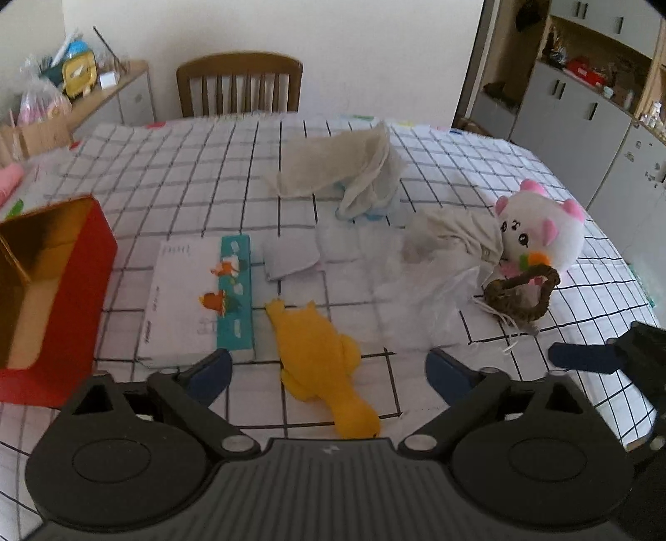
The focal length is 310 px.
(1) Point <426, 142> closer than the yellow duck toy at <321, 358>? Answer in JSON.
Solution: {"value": false}
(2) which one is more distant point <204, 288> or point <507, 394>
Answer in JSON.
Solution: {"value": "point <204, 288>"}
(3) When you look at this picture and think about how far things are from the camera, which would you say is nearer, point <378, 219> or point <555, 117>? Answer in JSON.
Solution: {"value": "point <378, 219>"}
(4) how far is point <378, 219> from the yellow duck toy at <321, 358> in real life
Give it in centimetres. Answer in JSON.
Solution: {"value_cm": 18.5}
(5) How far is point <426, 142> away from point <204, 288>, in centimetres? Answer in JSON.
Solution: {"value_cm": 43.3}
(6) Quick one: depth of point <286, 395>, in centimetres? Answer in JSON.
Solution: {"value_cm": 19.8}
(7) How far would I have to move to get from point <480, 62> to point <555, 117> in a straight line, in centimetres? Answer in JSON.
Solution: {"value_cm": 104.2}
